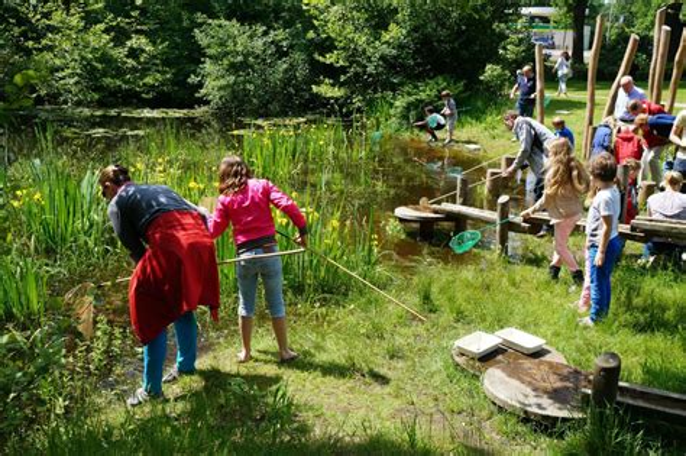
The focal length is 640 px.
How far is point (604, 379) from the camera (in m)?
3.592
